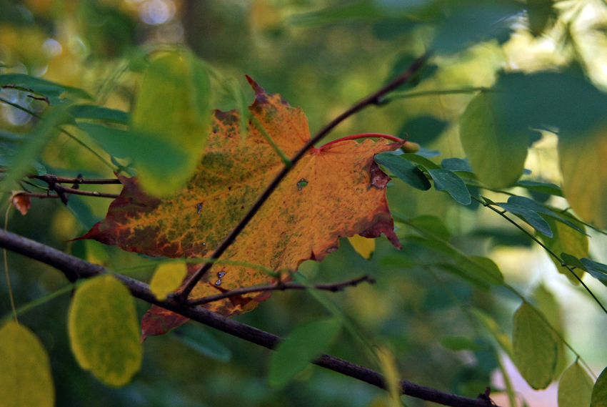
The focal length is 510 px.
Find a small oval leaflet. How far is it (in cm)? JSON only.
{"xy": [105, 330], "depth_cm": 16.2}
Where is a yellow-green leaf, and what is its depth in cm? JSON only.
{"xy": [172, 116], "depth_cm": 14.2}
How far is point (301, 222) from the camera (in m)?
0.238
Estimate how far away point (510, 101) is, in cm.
14.4
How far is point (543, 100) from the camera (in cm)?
14.3
